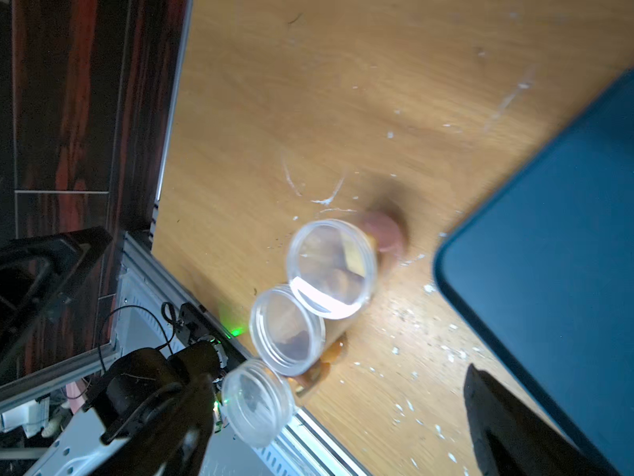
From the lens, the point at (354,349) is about 12.4 inches away.
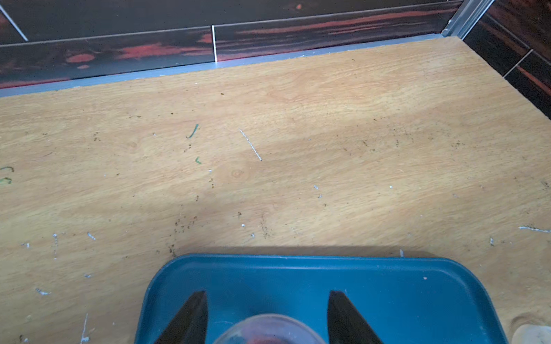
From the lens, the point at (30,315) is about 6.9 inches away.
